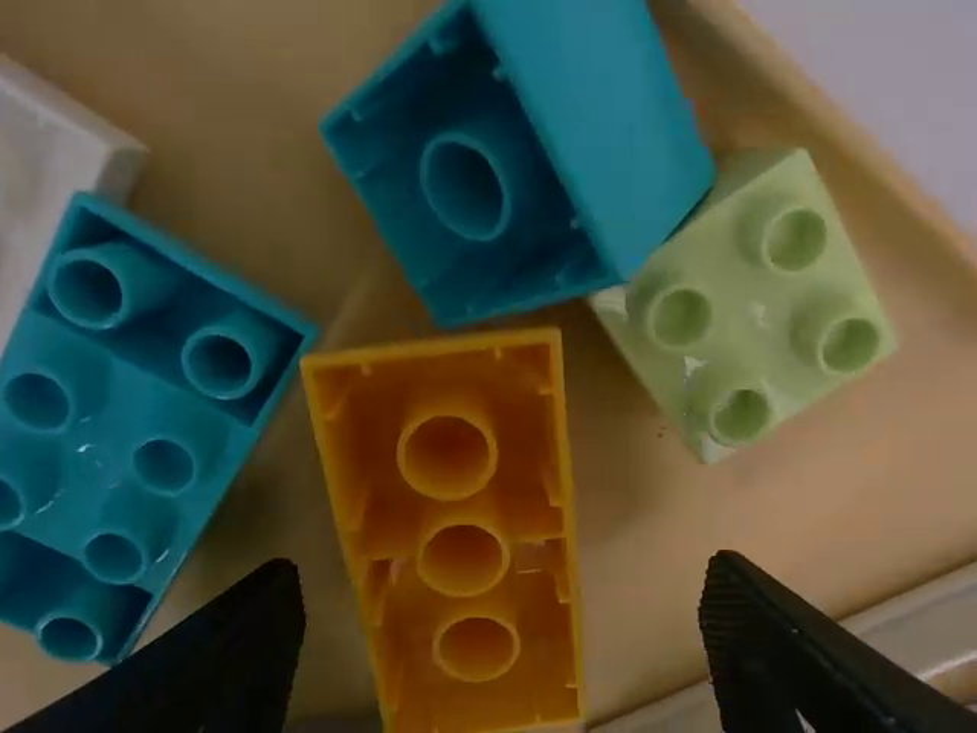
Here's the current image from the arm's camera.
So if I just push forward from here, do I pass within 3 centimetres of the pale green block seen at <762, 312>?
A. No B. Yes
A. No
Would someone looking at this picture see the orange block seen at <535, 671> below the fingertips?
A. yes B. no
A. yes
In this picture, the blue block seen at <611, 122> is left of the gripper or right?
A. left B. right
B. right
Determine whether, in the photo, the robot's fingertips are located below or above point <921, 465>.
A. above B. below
B. below
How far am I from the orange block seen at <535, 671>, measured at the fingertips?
14 millimetres
